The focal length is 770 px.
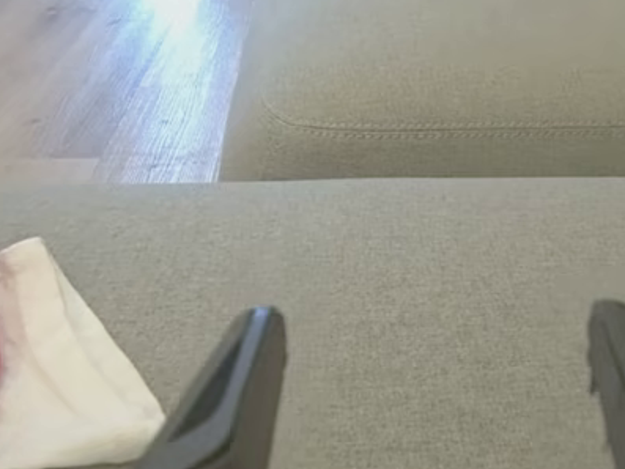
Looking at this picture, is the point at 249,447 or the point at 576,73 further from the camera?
the point at 576,73

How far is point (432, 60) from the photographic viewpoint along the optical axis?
0.627 meters

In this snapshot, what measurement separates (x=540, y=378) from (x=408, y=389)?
47 millimetres

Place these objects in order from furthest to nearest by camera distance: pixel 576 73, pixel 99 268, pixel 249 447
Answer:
pixel 576 73 > pixel 99 268 > pixel 249 447

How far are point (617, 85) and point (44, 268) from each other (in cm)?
46.2

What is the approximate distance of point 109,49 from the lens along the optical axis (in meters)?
1.786

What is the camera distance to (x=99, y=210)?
1.323ft

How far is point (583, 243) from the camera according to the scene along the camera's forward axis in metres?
0.341

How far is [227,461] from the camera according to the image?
0.264ft

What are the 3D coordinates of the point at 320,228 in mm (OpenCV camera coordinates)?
(5, -2, 368)

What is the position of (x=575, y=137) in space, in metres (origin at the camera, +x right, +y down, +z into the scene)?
(0.202, -0.075, 0.572)

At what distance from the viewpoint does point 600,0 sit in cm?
75.6

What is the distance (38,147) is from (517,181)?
1.111m

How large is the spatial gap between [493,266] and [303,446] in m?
0.126

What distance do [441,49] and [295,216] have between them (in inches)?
12.51

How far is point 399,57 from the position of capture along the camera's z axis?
0.634 meters

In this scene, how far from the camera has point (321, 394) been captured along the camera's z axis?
0.859 ft

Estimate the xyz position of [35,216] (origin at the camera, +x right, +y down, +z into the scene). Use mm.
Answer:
(-134, -8, 402)

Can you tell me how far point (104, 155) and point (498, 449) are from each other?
3.903ft

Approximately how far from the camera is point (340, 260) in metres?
0.337

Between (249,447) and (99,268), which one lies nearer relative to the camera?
(249,447)

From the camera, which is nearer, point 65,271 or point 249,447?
point 249,447

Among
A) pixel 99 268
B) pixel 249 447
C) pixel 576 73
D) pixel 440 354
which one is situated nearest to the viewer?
pixel 249 447
